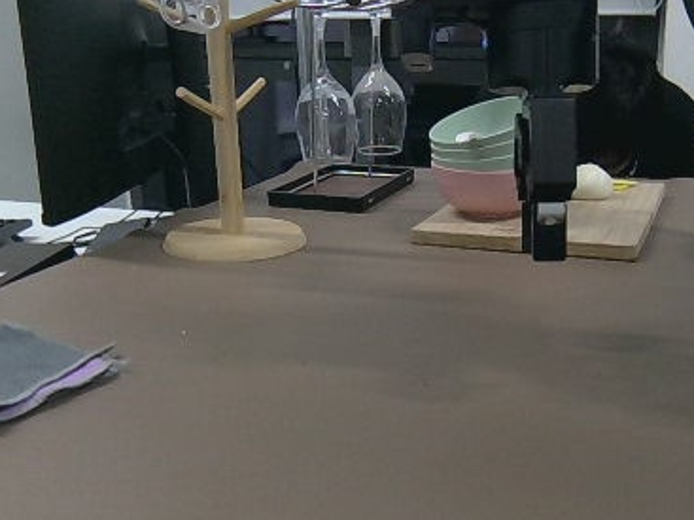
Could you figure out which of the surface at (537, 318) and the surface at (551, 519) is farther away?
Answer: the surface at (537, 318)
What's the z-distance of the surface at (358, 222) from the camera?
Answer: 104.2 centimeters
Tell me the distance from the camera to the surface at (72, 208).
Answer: 97.2 centimeters
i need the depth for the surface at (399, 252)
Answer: 90.9 centimeters
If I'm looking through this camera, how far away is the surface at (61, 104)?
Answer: 94.2 centimeters
